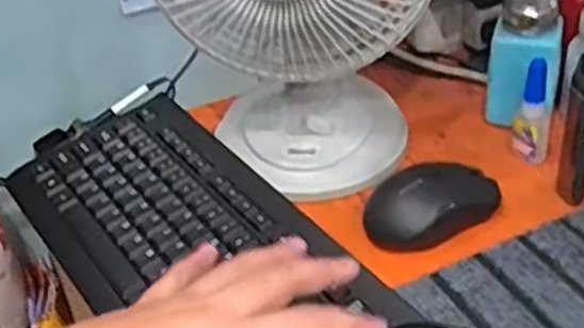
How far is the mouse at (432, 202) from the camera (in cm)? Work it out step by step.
Opposite edges: (367, 236), (485, 174)
Physical size ≈ 9.2 cm
Size in pixels = √((485 − 367)² + (236 − 174)²) = 133 px
Focal length ≈ 850 px
Depth = focal length × physical size / size in pixels = 850 × 9.2 / 133 = 58.8 cm
